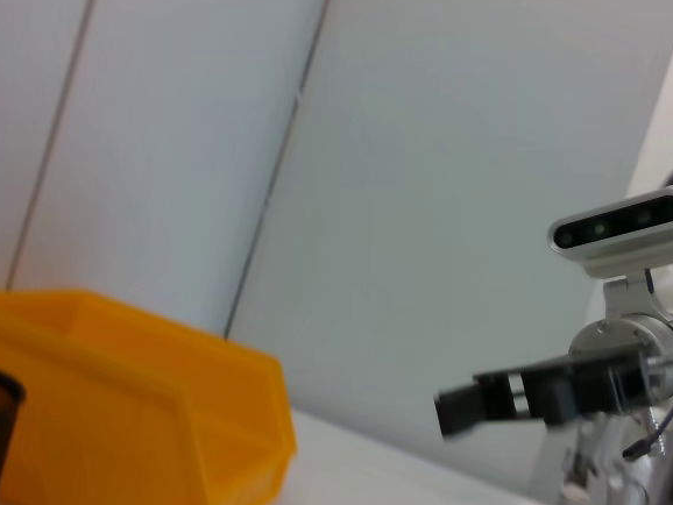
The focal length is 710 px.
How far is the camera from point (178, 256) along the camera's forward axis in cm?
73.8

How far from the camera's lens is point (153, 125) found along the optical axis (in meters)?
0.621

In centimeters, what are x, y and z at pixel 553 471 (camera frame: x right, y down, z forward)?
(73.5, 74.5, 242.3)

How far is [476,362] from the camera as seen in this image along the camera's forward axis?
0.822 meters

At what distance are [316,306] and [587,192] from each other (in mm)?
343

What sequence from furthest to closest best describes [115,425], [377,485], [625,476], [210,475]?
[625,476]
[377,485]
[210,475]
[115,425]

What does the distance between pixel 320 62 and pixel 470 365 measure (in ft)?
1.363

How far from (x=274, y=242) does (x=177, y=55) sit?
32.4cm

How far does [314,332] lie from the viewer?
2.876 ft

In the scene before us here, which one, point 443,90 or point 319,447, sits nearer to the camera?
point 319,447

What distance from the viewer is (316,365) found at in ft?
2.867

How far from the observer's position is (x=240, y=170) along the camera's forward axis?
81.0cm

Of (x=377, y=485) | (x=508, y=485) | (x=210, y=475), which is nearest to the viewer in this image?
(x=210, y=475)

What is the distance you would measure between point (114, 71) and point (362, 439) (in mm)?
483

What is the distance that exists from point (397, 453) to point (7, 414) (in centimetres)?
52.7

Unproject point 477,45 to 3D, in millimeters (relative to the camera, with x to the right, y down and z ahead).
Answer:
(165, -242, 838)

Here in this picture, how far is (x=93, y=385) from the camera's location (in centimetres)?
42.3

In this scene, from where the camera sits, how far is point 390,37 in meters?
0.868

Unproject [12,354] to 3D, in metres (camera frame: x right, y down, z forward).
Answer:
(-0.201, 0.063, 0.442)

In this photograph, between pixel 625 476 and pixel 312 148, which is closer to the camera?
pixel 312 148

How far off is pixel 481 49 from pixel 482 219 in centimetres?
19.9

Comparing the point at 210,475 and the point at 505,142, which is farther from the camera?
the point at 505,142

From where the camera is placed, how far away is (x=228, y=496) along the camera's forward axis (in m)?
0.421
